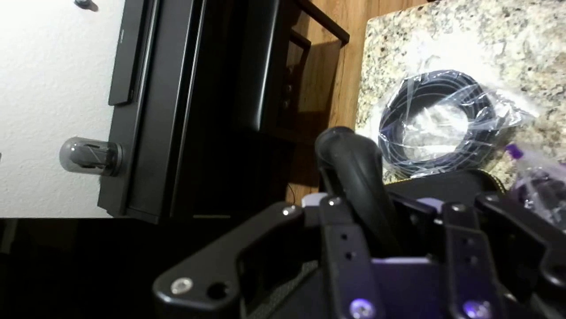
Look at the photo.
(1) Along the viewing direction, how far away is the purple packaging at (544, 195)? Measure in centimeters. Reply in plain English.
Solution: In this image, the depth of the purple packaging at (544, 195) is roughly 32.3 cm.
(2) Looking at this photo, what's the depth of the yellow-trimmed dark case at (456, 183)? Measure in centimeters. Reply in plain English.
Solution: From the viewpoint of this photo, the yellow-trimmed dark case at (456, 183) is 33.1 cm away.
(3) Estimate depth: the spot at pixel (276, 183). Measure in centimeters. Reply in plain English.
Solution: The range from the camera to the spot at pixel (276, 183) is 176.2 cm.
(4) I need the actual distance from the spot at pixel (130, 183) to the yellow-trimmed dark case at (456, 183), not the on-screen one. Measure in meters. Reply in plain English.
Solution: The estimated distance from the yellow-trimmed dark case at (456, 183) to the spot at pixel (130, 183) is 1.109 m.
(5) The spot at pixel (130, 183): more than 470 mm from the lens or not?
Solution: Yes
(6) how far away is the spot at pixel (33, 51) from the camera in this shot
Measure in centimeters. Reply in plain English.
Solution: From the lens, the spot at pixel (33, 51) is about 111.2 cm away.
